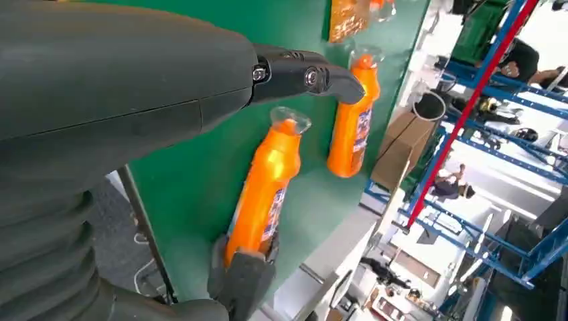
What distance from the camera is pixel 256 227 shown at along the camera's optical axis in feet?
1.433

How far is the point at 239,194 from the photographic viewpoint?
0.469 meters

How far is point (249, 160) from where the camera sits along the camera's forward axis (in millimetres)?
448

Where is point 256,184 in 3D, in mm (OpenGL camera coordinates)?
(-49, -33, -429)

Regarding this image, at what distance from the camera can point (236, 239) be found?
0.447 metres

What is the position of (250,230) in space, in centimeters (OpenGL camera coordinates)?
(-5.9, -10.4, -43.7)

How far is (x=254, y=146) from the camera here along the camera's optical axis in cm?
44.0

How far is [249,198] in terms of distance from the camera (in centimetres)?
43.5

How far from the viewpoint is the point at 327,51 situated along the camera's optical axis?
481mm

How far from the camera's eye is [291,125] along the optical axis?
1.339 feet

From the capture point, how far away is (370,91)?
0.545 meters
